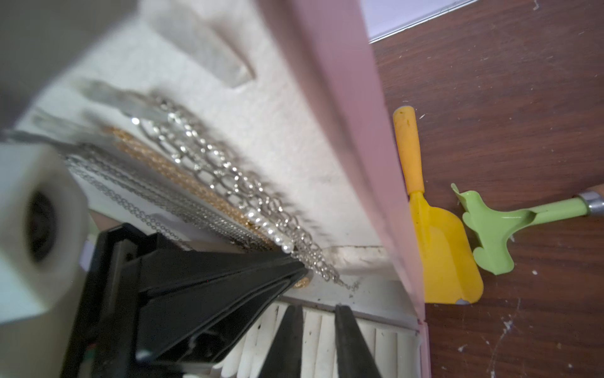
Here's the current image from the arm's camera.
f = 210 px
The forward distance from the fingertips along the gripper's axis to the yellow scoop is 0.07 m.
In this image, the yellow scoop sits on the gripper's right.
